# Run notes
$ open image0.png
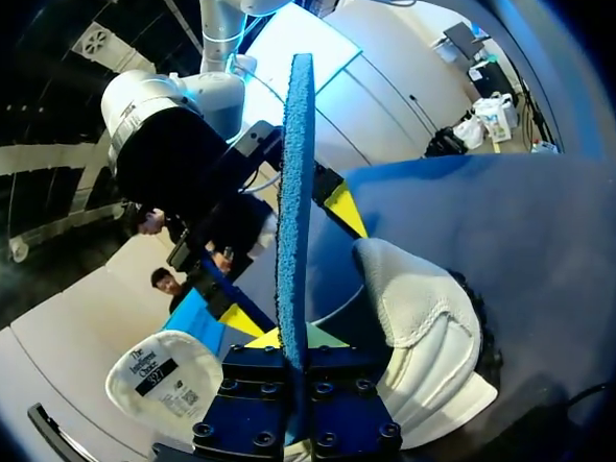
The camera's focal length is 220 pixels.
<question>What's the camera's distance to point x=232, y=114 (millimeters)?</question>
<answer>~271 mm.</answer>
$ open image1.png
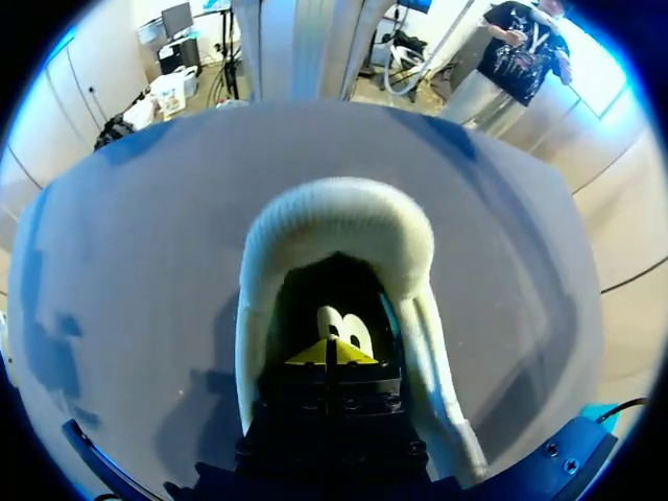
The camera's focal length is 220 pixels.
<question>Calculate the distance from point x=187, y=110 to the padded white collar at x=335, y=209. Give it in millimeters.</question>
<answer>~2088 mm.</answer>
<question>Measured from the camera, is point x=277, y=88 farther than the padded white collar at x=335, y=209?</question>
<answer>Yes.</answer>
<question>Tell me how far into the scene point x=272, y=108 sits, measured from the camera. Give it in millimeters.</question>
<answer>~216 mm.</answer>
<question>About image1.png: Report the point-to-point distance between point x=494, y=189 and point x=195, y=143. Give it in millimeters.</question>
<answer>~373 mm.</answer>
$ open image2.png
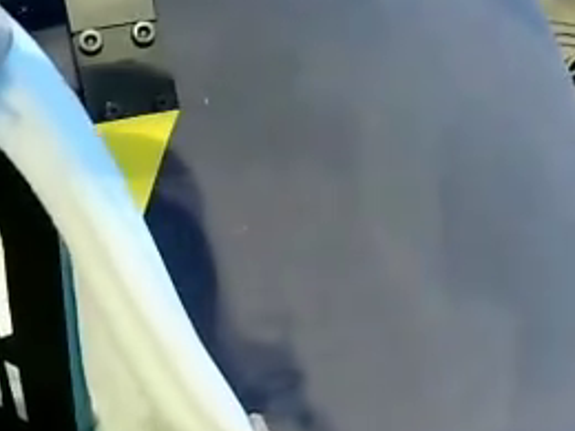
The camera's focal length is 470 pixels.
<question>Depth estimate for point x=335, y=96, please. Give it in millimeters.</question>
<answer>~182 mm.</answer>
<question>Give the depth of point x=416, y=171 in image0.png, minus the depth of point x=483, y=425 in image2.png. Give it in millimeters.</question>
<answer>189 mm.</answer>
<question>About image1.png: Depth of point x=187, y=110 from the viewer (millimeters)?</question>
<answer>~1241 mm.</answer>
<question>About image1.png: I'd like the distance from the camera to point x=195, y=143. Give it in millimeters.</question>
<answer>~184 mm.</answer>
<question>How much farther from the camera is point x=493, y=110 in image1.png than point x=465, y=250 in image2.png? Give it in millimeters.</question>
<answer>612 mm.</answer>
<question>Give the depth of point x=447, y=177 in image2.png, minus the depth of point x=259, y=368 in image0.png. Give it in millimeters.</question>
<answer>132 mm.</answer>
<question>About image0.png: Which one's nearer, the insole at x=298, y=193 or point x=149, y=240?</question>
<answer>The insole at x=298, y=193.</answer>
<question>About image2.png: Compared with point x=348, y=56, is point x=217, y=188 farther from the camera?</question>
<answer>No.</answer>
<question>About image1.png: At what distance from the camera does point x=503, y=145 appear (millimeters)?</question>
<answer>~296 mm.</answer>
